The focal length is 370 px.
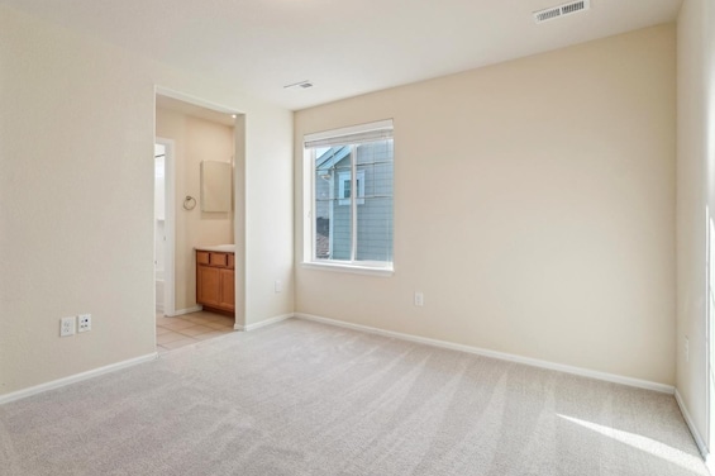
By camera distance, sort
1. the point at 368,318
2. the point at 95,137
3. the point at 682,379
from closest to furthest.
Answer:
the point at 682,379 → the point at 95,137 → the point at 368,318

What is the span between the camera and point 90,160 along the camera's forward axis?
9.38 feet

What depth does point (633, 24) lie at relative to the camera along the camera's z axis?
97.8 inches

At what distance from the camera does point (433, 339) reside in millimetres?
3617

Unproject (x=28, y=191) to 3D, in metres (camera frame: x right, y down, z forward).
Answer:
(-2.23, -0.32, 2.57)

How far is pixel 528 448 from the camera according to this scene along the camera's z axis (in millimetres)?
1967

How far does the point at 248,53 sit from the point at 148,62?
2.90 feet

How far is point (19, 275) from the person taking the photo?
8.36 feet

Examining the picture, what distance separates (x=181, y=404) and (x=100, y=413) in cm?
46

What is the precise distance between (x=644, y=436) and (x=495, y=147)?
222 centimetres

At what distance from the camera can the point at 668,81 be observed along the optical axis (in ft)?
8.09

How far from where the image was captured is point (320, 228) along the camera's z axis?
15.3ft

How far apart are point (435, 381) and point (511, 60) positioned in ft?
8.71

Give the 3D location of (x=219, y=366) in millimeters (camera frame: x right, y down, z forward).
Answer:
(-1125, 1046, 3117)

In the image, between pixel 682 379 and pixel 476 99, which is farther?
pixel 476 99

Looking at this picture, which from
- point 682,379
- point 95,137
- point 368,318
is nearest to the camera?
point 682,379

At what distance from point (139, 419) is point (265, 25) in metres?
2.67

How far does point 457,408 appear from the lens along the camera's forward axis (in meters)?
2.39

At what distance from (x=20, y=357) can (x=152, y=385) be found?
836mm

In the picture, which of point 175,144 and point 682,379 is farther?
point 175,144

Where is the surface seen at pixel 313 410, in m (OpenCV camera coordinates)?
(-0.28, 1.08, 2.39)

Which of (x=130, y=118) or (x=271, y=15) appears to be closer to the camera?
(x=271, y=15)

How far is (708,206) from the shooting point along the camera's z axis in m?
1.82
